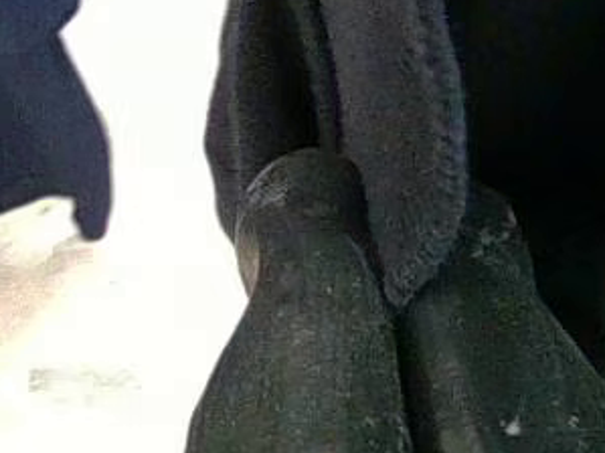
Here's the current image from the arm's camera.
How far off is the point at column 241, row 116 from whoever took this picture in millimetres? 115
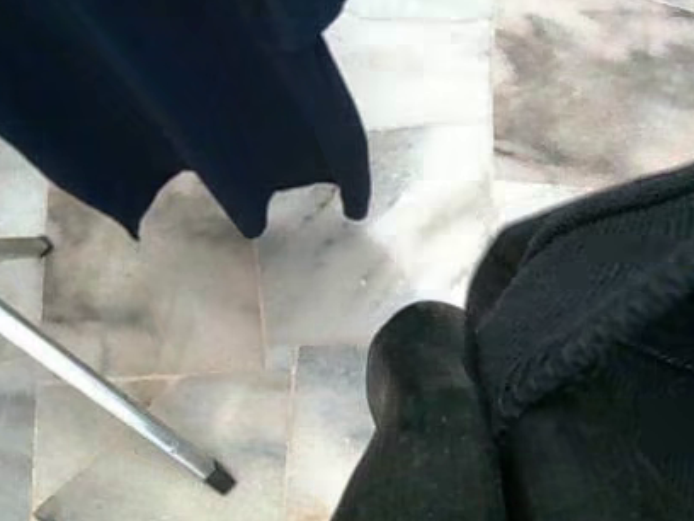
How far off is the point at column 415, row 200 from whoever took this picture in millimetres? 929
